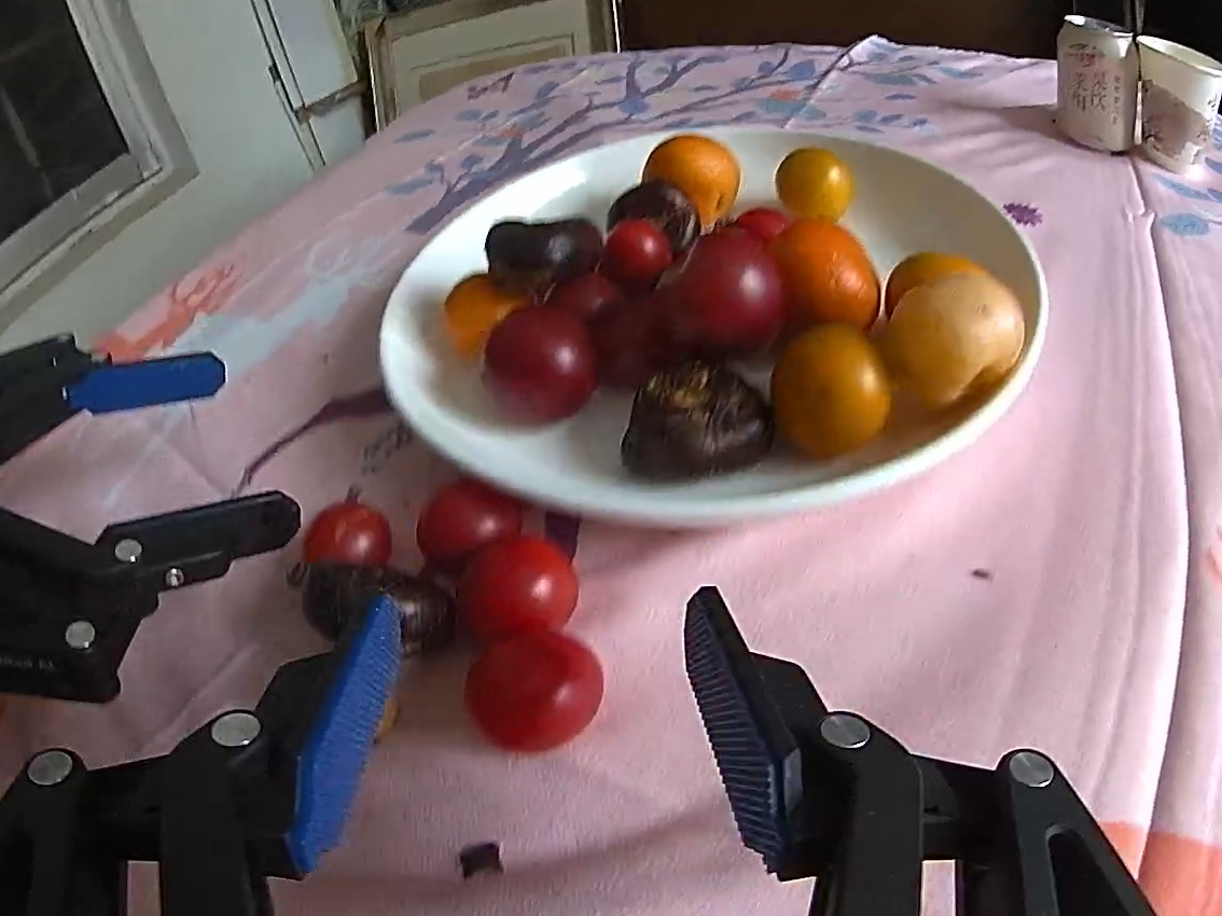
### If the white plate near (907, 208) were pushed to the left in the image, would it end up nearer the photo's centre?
yes

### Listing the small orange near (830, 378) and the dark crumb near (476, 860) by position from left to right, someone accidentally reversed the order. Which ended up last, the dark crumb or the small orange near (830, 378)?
the dark crumb

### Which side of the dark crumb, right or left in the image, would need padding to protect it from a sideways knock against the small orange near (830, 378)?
right

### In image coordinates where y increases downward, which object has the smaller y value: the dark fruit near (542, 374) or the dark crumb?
the dark fruit

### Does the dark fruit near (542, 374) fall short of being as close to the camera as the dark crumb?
yes

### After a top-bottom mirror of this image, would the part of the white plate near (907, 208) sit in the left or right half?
right

